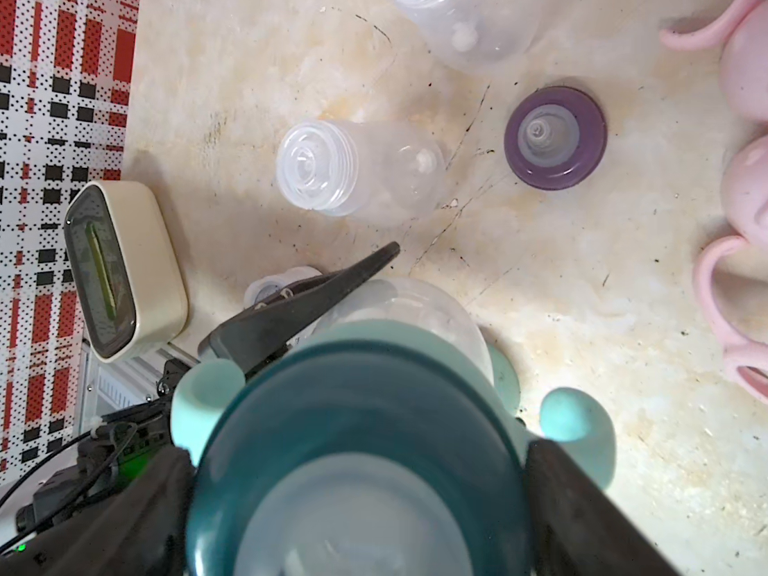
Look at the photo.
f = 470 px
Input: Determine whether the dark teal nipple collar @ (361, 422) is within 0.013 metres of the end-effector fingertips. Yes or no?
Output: No.
